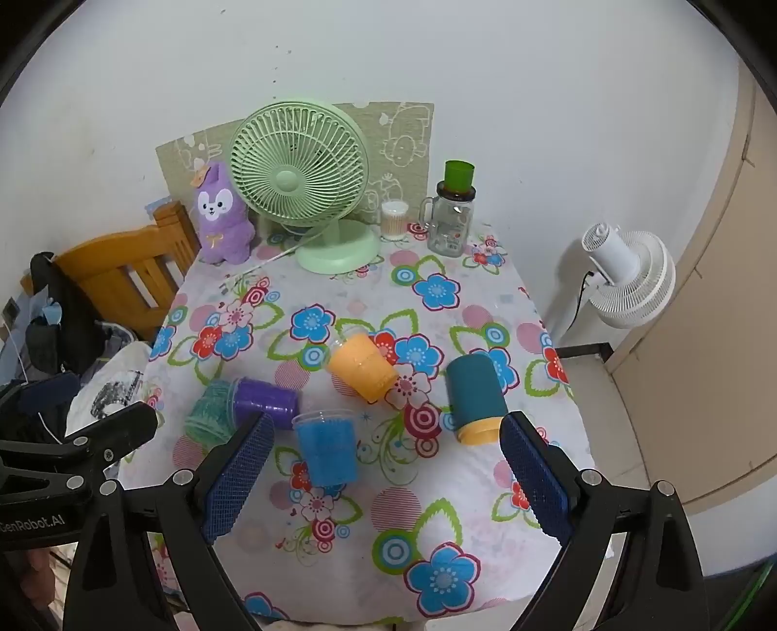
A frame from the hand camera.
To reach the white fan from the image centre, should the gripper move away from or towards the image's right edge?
Towards
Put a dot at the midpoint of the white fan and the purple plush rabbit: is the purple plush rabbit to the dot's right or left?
Left
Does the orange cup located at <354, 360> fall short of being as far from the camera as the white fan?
Yes
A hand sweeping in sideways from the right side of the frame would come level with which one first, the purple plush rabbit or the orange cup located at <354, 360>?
The orange cup
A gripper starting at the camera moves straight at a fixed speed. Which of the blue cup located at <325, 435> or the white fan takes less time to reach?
The blue cup
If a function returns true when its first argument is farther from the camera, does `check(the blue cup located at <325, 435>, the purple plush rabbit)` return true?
No
